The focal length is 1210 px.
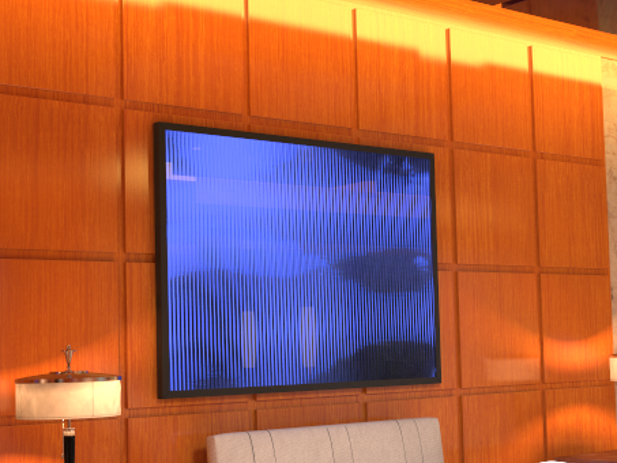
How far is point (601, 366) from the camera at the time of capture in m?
8.54

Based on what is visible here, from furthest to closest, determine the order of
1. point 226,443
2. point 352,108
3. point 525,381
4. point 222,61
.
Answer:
point 525,381
point 352,108
point 222,61
point 226,443

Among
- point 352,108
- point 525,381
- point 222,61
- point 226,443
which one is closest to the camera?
point 226,443

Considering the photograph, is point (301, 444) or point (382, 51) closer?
point (301, 444)

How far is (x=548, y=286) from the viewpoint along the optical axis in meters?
8.26

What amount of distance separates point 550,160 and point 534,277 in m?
0.87

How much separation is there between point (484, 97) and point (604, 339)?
6.58 feet

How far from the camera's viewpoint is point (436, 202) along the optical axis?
7.68m

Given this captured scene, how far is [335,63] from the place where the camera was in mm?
7276

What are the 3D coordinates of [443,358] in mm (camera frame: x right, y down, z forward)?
(855, 807, 7594)

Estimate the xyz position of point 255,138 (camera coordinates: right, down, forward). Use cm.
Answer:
(-29, -52, 679)

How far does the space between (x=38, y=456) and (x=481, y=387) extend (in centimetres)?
309

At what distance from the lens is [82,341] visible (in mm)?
6092

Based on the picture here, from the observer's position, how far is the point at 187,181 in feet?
21.3

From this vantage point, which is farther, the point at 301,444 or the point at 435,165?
the point at 435,165

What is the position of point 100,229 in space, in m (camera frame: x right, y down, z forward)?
(-1.06, -0.01, 6.21)

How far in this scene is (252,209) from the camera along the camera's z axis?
674 centimetres

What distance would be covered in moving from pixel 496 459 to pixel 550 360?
85 cm

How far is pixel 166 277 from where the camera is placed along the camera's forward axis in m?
6.35

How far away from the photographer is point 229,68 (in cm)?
680

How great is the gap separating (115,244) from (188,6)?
4.60 ft

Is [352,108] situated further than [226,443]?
Yes

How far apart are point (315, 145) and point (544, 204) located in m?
2.06
